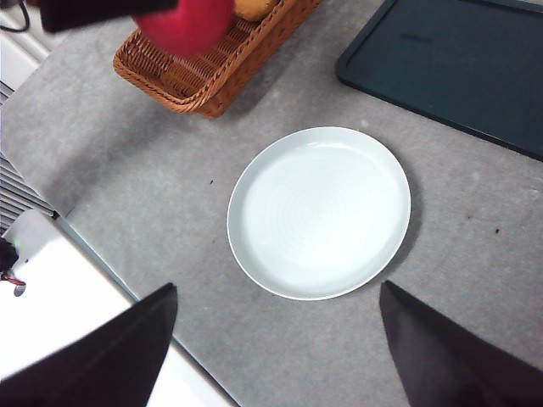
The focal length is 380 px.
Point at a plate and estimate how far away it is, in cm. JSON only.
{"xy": [320, 213], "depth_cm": 38.9}
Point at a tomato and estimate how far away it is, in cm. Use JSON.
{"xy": [187, 20], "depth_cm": 25.4}
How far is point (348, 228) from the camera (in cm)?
37.2
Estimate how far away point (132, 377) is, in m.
0.093
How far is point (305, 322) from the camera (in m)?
0.353
